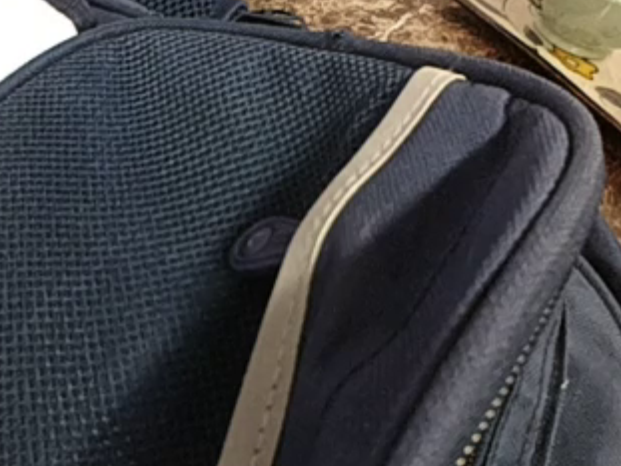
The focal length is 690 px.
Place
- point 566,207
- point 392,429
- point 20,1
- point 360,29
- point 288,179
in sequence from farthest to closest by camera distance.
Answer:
1. point 360,29
2. point 20,1
3. point 288,179
4. point 566,207
5. point 392,429

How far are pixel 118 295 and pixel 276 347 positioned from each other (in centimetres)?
3.4

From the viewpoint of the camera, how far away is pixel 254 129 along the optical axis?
0.15m

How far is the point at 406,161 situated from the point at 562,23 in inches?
11.94

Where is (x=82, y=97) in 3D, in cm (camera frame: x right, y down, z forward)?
(-5.2, -3.1, 14.9)

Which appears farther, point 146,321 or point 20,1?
point 20,1

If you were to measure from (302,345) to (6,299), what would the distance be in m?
0.06

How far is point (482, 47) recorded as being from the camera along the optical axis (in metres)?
0.41

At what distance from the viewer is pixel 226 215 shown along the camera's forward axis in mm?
143

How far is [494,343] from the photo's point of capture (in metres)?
0.09

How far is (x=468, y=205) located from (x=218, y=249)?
0.175ft

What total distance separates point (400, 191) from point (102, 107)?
2.80 inches

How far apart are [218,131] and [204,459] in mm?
71

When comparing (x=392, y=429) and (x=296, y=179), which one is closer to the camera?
(x=392, y=429)

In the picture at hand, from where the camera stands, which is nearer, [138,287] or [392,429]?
[392,429]

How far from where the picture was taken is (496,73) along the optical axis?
0.466 feet

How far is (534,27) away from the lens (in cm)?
41.6

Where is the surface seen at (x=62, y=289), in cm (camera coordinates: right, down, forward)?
(-4.8, 1.1, 12.8)

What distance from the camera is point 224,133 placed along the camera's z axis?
0.15 meters

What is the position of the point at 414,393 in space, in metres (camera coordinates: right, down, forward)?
(0.013, 0.020, 0.086)

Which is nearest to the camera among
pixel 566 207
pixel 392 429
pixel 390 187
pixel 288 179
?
pixel 392 429

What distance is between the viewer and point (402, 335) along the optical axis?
97 mm

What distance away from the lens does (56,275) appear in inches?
5.07
